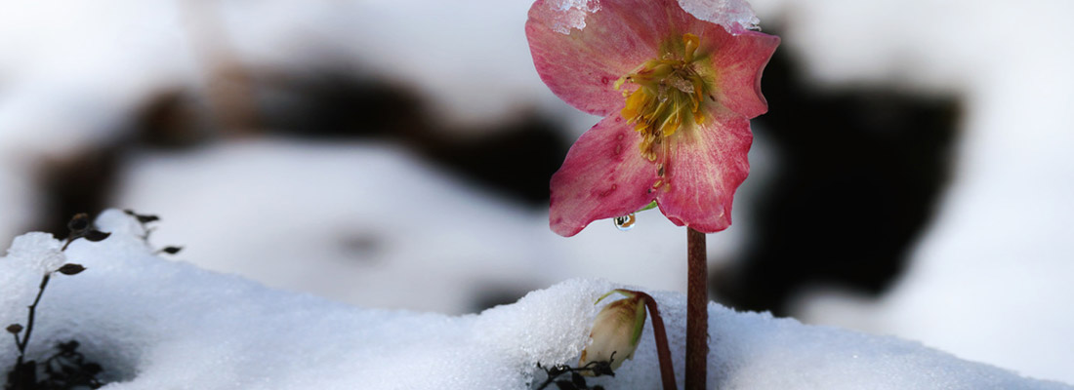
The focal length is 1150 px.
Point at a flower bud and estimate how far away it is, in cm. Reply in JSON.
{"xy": [615, 331], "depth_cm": 27.1}
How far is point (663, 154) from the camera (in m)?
0.272
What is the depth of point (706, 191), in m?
0.261
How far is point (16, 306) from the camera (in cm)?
30.4
